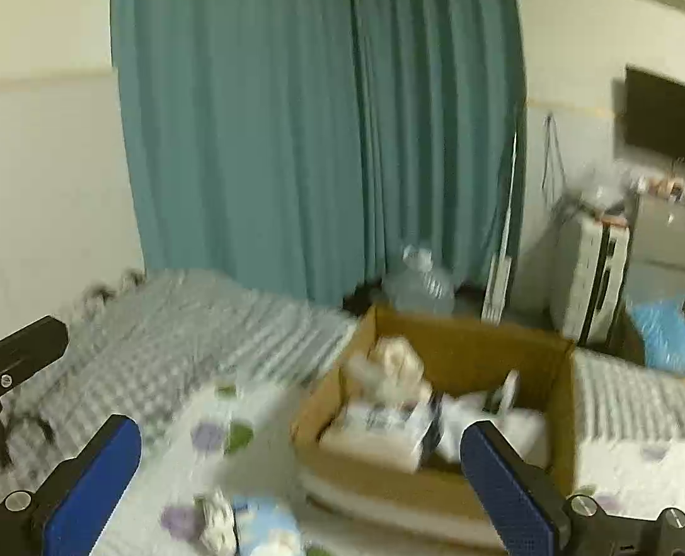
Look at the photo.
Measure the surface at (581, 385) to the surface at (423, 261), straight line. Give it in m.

1.175 metres

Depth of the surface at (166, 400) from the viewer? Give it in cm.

41.7 centimetres

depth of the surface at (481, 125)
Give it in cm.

191.3 centimetres

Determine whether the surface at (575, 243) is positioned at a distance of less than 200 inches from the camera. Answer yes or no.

yes

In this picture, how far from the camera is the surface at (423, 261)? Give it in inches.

62.3 inches

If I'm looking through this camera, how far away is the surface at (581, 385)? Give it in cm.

42.6 centimetres

